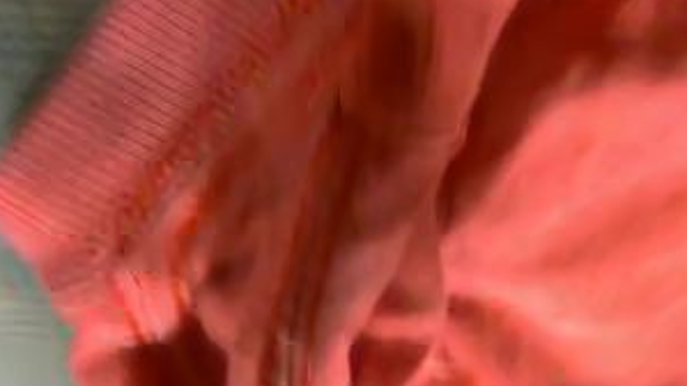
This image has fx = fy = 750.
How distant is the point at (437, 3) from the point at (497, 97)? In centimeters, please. 1.5 centimeters.
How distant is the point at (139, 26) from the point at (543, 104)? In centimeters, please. 5.0 centimeters.
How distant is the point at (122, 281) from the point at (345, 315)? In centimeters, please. 3.2 centimeters.
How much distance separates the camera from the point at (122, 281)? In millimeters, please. 107 millimeters.
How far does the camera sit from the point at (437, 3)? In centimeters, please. 8.7 centimeters.
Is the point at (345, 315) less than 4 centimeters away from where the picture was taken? No.
